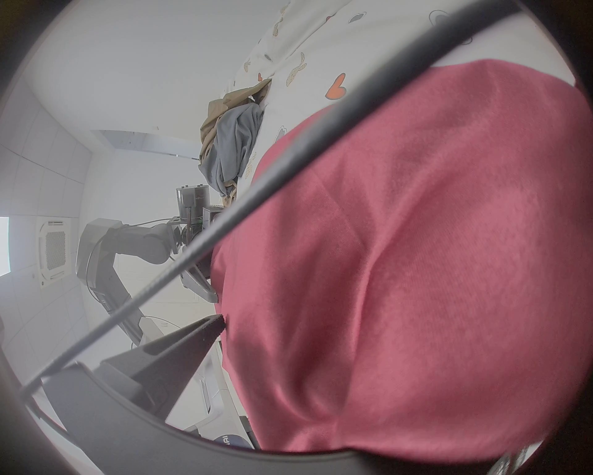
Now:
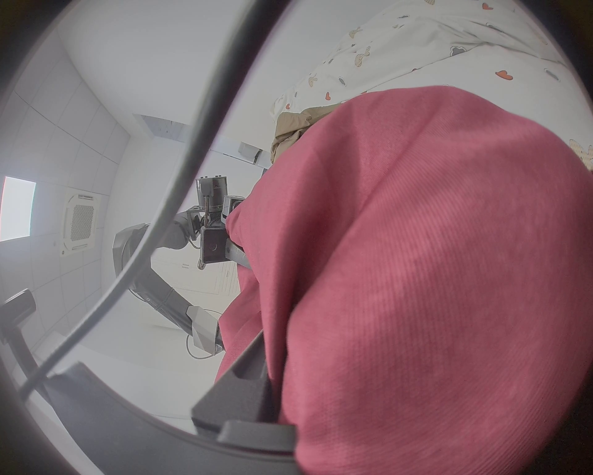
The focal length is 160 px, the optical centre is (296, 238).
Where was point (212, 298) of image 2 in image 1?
[194, 307]
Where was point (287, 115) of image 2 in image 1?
[212, 103]
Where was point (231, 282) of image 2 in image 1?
hidden
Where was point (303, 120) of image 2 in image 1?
[222, 104]
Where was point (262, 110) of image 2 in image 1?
hidden
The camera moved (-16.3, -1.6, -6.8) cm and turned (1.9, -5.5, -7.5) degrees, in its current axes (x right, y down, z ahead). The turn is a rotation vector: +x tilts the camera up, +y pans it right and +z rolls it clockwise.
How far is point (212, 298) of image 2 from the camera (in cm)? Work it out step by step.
Match in image 1: (194, 307)
Lens distortion: too large to triangulate
Estimated depth: about 244.3 cm
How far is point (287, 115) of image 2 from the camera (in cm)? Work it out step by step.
Match in image 1: (212, 103)
Lens distortion: too large to triangulate
Estimated depth: about 54.5 cm
